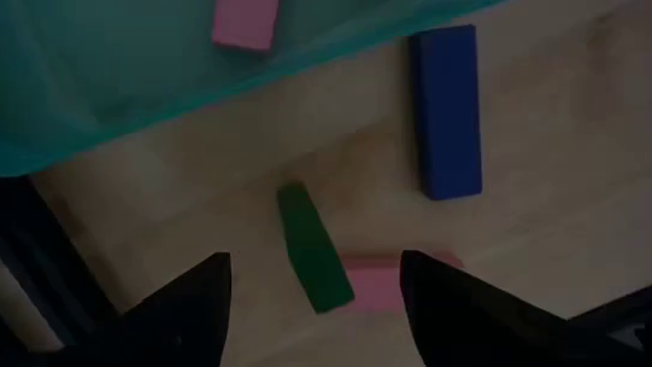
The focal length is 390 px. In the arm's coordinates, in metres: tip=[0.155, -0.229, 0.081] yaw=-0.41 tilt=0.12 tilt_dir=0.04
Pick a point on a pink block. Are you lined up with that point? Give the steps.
Pink block: pixel (239, 22)
Going straight down, the gripper lands at: (291, 203)
Error right in the picture ~ -0.019 m
Error up in the picture ~ 0.072 m
Picture right, in the arm's axes = (cos(yaw), sin(yaw)) = (cos(-0.41), sin(-0.41)) = (0.917, -0.399)
Picture up, in the arm's axes = (-sin(yaw), cos(yaw)) = (0.399, 0.917)
Move = error right * picture right + error up * picture up = -0.019 * (0.917, -0.399) + 0.072 * (0.399, 0.917) = (0.011, 0.074) m
Goal = tip + move = (0.155, -0.229) + (0.011, 0.074) = (0.166, -0.155) m
Distance to move = sqrt(0.011**2 + 0.074**2) = 0.075 m
Lined up (within 0.02 m)? 0.075 >= 0.02, so no
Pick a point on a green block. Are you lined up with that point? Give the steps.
Green block: pixel (315, 257)
Going straight down, the gripper lands at: (291, 203)
Error right in the picture ~ 0.004 m
Error up in the picture ~ -0.006 m
Picture right, in the arm's axes = (cos(yaw), sin(yaw)) = (cos(-0.41), sin(-0.41)) = (0.917, -0.399)
Picture up, in the arm's axes = (-sin(yaw), cos(yaw)) = (0.399, 0.917)
Move = error right * picture right + error up * picture up = 0.004 * (0.917, -0.399) + (-0.006) * (0.399, 0.917) = (0.001, -0.007) m
Goal = tip + move = (0.155, -0.229) + (0.001, -0.007) = (0.156, -0.236) m
Distance to move = sqrt(0.001**2 + (-0.007)**2) = 0.007 m
Lined up (within 0.02 m)? 0.007 < 0.02, so yes
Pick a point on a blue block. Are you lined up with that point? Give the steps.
Blue block: pixel (442, 48)
Going straight down, the gripper lands at: (291, 203)
Error right in the picture ~ 0.066 m
Error up in the picture ~ 0.062 m
Picture right, in the arm's axes = (cos(yaw), sin(yaw)) = (cos(-0.41), sin(-0.41)) = (0.917, -0.399)
Picture up, in the arm's axes = (-sin(yaw), cos(yaw)) = (0.399, 0.917)
Move = error right * picture right + error up * picture up = 0.066 * (0.917, -0.399) + 0.062 * (0.399, 0.917) = (0.085, 0.031) m
Goal = tip + move = (0.155, -0.229) + (0.085, 0.031) = (0.240, -0.198) m
Distance to move = sqrt(0.085**2 + 0.031**2) = 0.090 m
Lined up (within 0.02 m)? 0.090 >= 0.02, so no
